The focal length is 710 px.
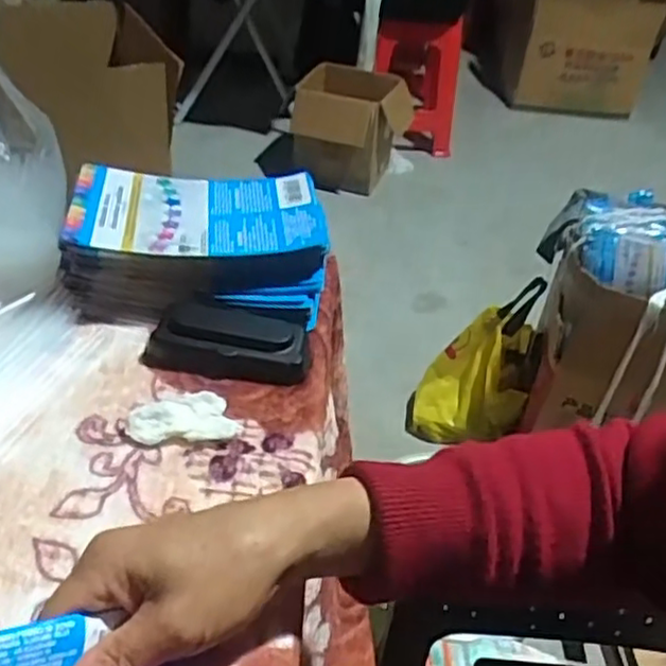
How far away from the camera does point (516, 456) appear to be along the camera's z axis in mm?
379

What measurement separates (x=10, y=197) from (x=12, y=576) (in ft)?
0.76

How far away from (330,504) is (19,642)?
0.450 feet

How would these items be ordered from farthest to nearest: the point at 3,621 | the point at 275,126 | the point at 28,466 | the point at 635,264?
the point at 275,126 → the point at 635,264 → the point at 28,466 → the point at 3,621

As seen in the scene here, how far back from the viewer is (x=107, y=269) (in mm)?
499

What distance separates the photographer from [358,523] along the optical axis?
328mm

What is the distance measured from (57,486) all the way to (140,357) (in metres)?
0.11

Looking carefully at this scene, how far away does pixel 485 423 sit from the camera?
151.3 centimetres

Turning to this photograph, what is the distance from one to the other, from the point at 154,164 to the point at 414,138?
127.3 centimetres

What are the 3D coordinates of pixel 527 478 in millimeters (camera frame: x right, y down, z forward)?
(102, 76, 369)

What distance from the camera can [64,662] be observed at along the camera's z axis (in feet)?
0.93

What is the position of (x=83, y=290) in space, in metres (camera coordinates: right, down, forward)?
(-0.180, -0.031, 0.509)

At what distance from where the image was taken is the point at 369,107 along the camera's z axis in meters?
2.09

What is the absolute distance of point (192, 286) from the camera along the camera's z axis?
51.3 centimetres

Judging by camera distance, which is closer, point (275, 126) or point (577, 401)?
point (577, 401)

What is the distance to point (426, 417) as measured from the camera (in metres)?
1.51

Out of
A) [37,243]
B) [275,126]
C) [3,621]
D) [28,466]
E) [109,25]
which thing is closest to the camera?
[3,621]

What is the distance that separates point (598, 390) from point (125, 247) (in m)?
1.01

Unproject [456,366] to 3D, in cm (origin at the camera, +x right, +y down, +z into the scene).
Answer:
(26.5, 7.2, 151.3)

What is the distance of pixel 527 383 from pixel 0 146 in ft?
3.98

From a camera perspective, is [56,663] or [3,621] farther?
[3,621]

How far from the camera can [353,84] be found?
7.317 feet

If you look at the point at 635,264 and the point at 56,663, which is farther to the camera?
the point at 635,264
